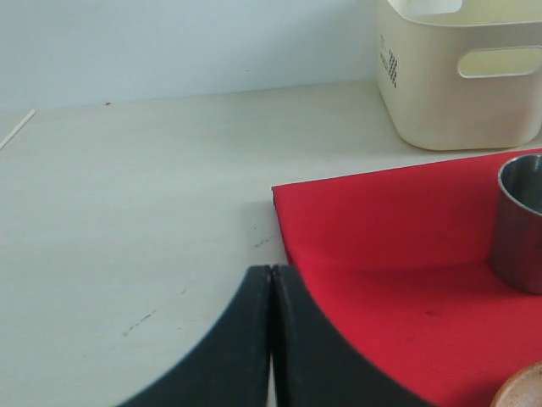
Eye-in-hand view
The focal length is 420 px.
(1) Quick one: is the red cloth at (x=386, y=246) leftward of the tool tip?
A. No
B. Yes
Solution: A
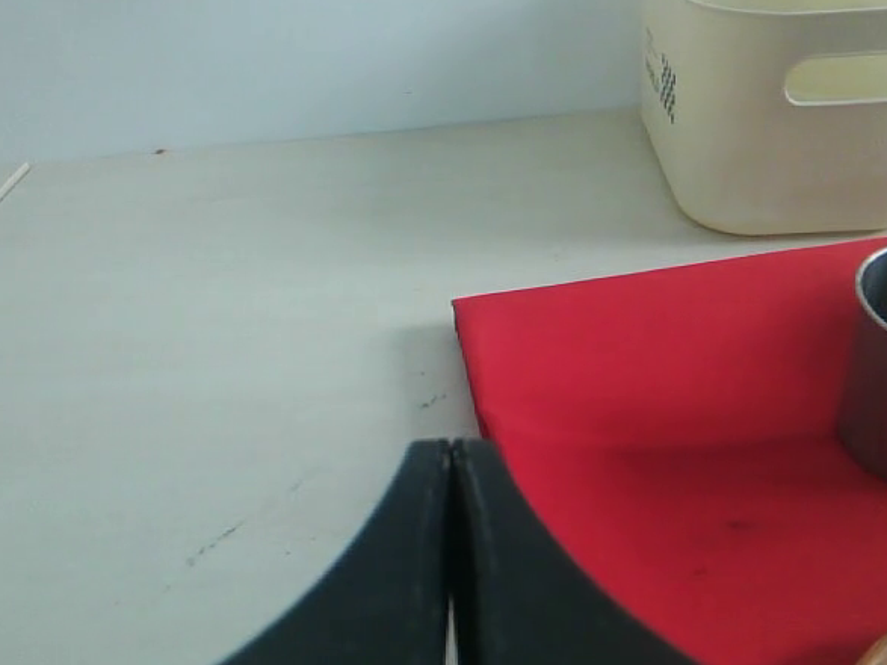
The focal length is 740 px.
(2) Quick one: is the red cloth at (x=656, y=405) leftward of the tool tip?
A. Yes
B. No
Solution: B
